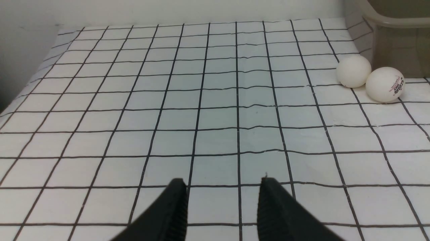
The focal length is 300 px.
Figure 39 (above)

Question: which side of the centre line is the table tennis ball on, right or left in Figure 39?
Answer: right

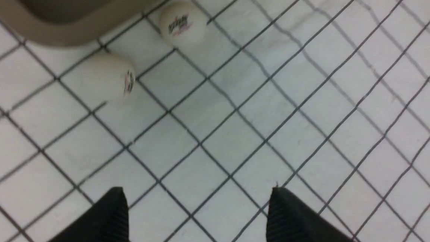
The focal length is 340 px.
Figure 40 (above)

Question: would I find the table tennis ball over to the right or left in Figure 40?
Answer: left

